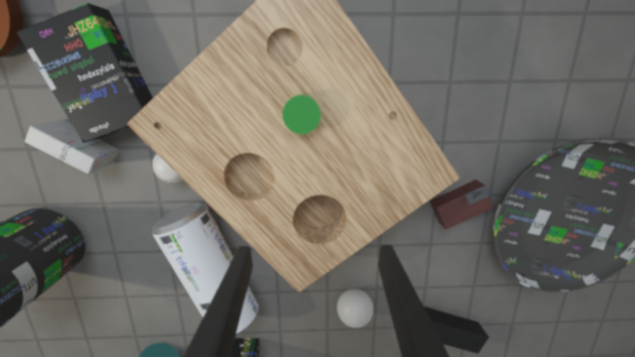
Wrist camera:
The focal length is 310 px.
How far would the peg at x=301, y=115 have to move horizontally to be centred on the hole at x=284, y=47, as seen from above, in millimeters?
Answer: 46
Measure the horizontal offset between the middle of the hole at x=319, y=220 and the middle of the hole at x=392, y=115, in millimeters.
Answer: 100
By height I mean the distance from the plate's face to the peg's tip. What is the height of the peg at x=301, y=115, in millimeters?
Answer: 11
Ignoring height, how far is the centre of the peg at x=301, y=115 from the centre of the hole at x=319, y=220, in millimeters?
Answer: 87
